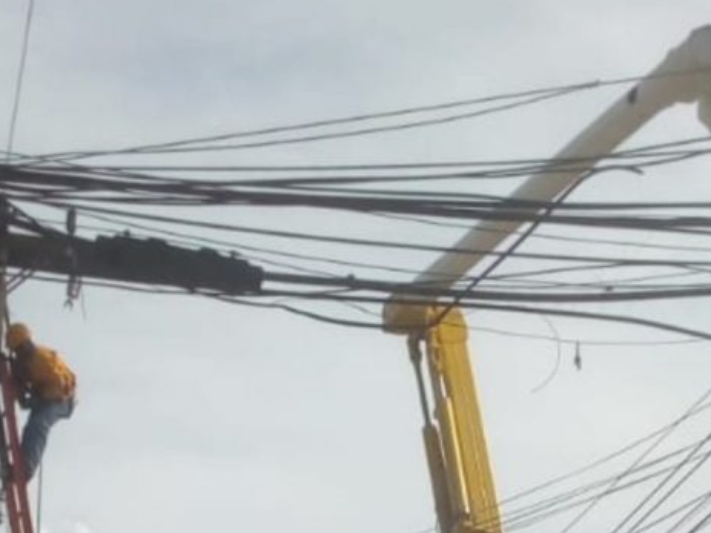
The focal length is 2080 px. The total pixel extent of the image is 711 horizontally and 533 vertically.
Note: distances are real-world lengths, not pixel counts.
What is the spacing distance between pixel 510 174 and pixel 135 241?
1.75 metres

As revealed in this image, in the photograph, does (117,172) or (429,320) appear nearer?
(117,172)

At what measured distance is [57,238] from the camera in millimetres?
8679

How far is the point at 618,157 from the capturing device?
9731mm

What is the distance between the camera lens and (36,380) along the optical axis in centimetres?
1312

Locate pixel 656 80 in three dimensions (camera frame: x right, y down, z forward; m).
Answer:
(1.44, -0.89, 9.95)

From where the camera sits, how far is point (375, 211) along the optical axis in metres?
8.58

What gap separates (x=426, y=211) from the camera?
855cm

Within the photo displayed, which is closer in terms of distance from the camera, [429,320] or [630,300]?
[630,300]

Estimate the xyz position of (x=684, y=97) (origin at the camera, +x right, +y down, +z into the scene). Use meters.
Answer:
(1.55, -0.80, 9.82)

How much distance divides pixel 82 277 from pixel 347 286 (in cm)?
109

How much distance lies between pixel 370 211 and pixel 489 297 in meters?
0.71

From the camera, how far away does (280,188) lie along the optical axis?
28.1 ft

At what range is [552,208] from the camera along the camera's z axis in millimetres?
8740

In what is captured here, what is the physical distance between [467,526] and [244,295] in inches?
203

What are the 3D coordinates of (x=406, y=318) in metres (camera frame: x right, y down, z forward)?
(0.33, 0.34, 13.57)

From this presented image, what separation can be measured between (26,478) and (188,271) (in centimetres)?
485

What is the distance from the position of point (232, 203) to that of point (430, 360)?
554 cm

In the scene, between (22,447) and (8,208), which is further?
(22,447)

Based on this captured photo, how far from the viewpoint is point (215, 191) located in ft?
27.9

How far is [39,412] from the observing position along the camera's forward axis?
13175 mm
